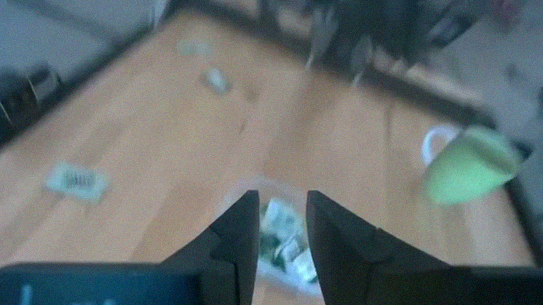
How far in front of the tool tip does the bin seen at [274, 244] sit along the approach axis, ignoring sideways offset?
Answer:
17cm
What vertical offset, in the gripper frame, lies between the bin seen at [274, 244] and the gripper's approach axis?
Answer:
down 14cm
